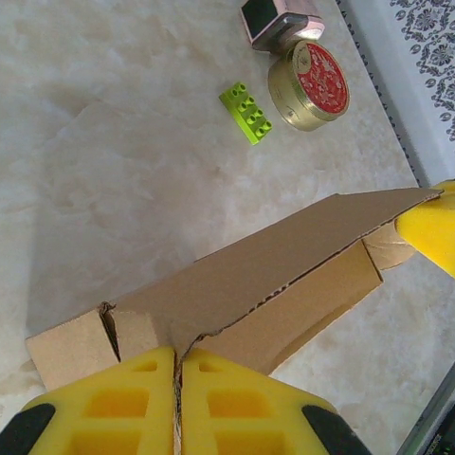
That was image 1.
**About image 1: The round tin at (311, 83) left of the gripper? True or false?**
False

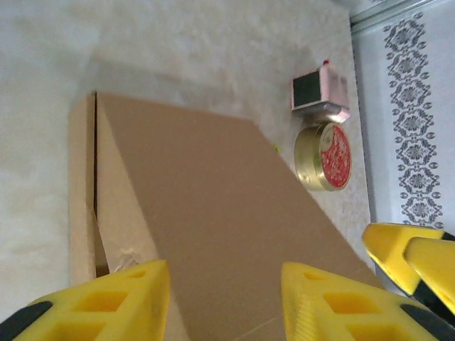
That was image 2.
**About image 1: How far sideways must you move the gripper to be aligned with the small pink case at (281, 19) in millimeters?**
112 to the right

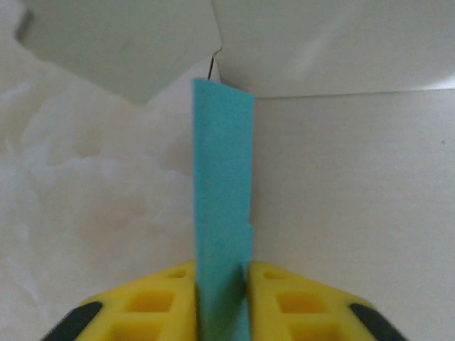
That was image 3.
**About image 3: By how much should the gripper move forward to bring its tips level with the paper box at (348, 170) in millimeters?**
18

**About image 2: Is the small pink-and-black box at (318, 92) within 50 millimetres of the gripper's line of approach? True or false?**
False

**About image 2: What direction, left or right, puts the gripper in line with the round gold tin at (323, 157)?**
right

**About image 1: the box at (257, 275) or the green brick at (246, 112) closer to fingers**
box

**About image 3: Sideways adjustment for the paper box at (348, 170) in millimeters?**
42 to the right

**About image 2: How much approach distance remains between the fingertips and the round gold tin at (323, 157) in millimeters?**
276

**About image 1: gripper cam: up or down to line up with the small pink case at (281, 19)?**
up

